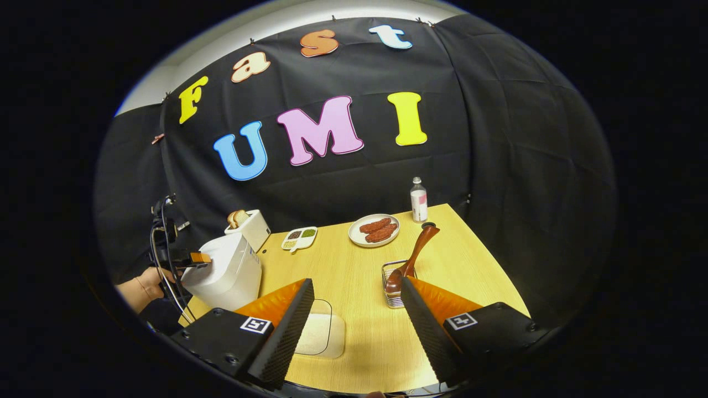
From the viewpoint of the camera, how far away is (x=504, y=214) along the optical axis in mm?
641

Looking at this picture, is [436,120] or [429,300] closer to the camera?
[429,300]

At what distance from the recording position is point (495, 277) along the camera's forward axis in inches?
12.27

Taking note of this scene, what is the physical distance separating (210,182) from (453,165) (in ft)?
4.425

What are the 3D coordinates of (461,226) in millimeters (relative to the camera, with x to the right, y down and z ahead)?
(389, 99, 558)

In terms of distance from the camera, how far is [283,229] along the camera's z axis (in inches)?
37.06

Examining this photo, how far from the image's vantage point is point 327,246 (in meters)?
0.665

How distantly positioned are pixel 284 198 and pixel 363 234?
1.526ft

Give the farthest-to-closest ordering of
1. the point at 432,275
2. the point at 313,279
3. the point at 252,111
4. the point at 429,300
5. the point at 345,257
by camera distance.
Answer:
the point at 252,111, the point at 345,257, the point at 313,279, the point at 432,275, the point at 429,300

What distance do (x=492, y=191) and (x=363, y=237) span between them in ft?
2.282

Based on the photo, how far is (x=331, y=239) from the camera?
711mm

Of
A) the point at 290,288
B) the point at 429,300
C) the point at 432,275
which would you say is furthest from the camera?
the point at 432,275

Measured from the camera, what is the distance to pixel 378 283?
442mm

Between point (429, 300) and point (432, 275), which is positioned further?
point (432, 275)

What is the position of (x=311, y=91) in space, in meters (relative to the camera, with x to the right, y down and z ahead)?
(-0.201, -0.582, 0.646)

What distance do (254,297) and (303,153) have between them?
70.3 cm

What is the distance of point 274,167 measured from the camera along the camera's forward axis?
2.601 feet

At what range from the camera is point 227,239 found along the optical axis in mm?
514

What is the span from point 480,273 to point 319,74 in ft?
3.501

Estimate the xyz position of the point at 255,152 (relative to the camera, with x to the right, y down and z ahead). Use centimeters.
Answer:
(-49.9, -28.3, 75.5)

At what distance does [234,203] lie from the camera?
855mm

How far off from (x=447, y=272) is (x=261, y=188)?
0.914 metres
